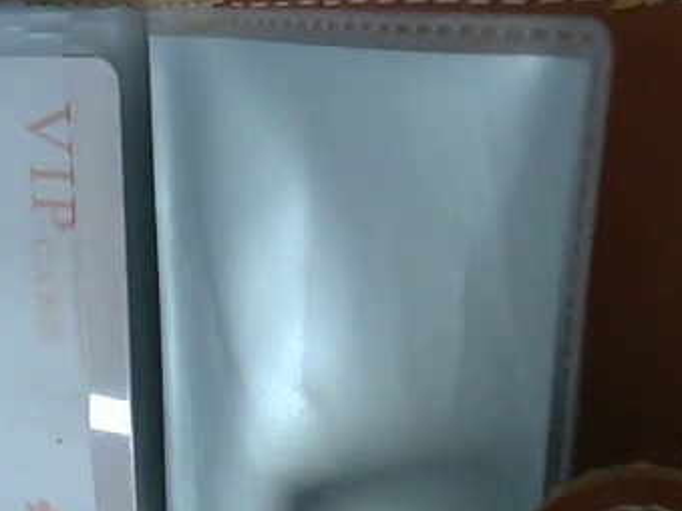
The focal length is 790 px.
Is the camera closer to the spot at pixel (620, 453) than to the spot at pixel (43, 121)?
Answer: Yes.
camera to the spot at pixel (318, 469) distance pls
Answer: 92 mm.
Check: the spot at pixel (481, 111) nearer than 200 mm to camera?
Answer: Yes.
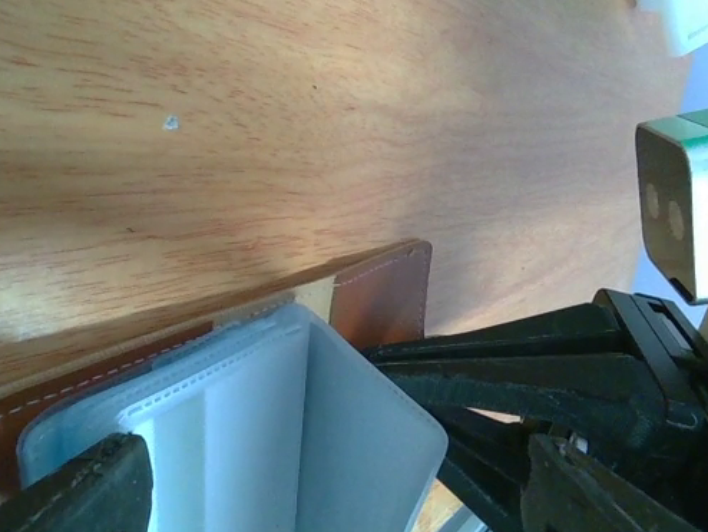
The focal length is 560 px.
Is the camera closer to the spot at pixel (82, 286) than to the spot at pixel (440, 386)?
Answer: Yes.
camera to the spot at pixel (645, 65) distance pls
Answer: 422 mm.
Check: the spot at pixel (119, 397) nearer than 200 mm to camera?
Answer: Yes.
